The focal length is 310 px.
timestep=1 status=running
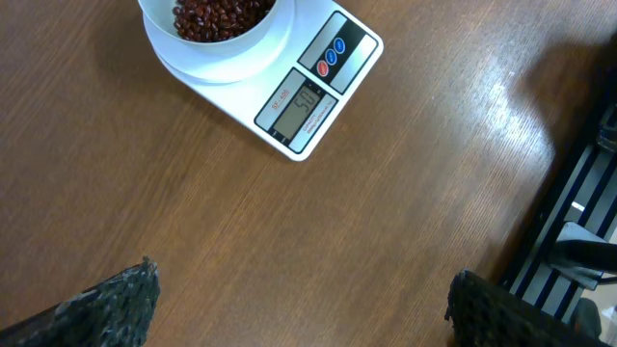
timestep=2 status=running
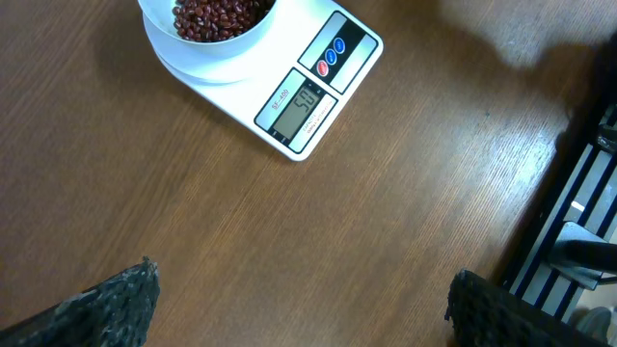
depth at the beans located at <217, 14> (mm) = 274
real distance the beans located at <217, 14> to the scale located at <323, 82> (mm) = 113
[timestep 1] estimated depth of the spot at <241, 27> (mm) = 279
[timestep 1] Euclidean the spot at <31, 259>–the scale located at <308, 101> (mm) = 315
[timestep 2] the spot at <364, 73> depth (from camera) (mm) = 313
